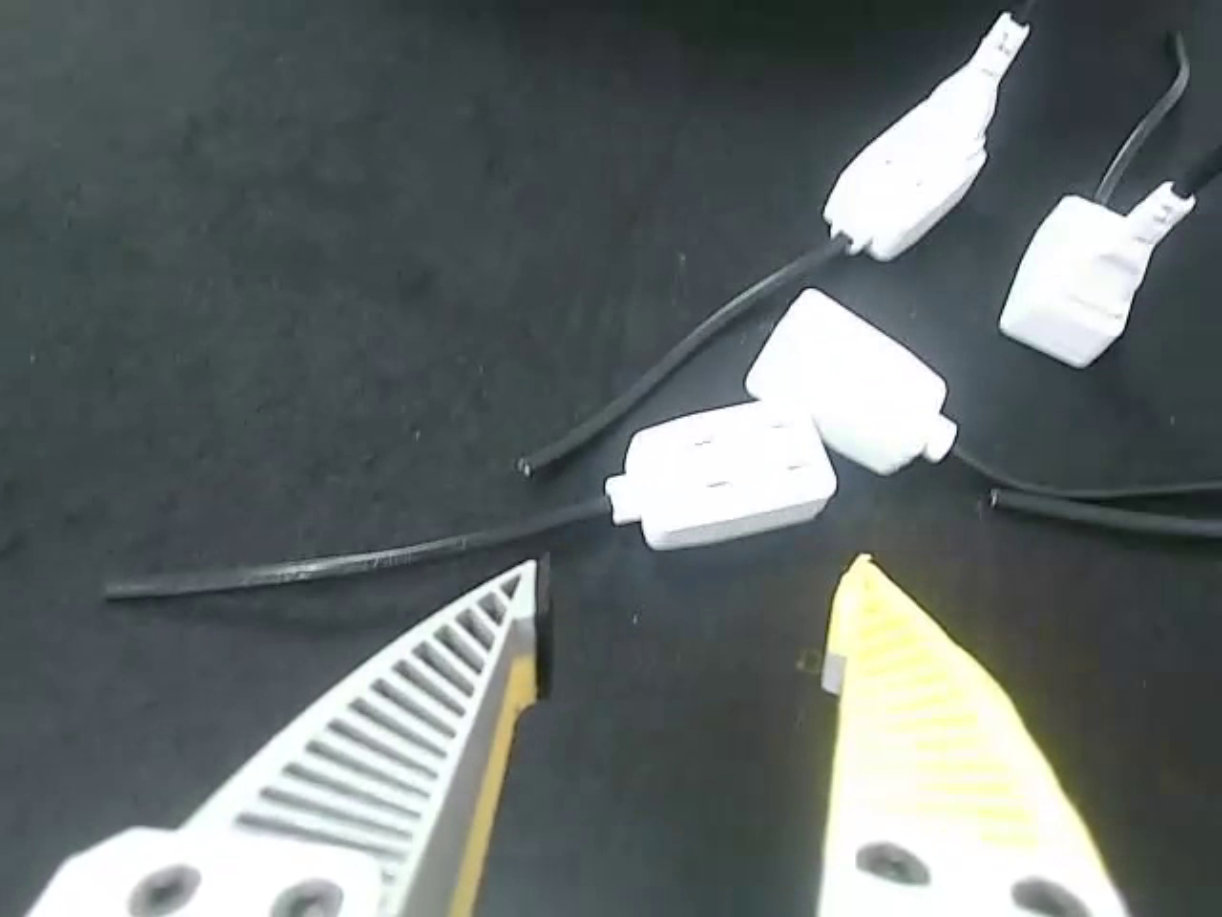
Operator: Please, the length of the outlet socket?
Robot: roughly 56 mm
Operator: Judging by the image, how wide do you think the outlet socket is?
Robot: roughly 34 mm
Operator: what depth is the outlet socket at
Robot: roughly 211 mm
